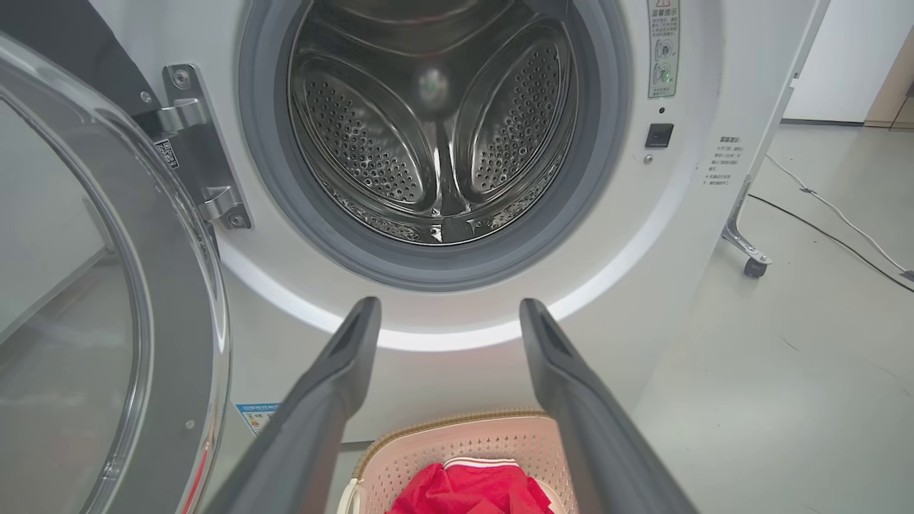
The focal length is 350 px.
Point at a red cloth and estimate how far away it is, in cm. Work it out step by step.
Position in the image: (465, 486)
Opposite edges: (407, 485), (538, 485)
Apparent size = 538 - 407 = 131 px
Physical size ≈ 16.0 cm
Distance from the camera = focal length · physical size / apparent size = 350 · 16.0 / 131 = 42.7 cm
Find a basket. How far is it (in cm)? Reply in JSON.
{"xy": [509, 434], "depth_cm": 42.5}
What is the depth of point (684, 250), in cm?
35.2
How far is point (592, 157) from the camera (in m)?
0.308
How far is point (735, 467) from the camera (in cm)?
49.6
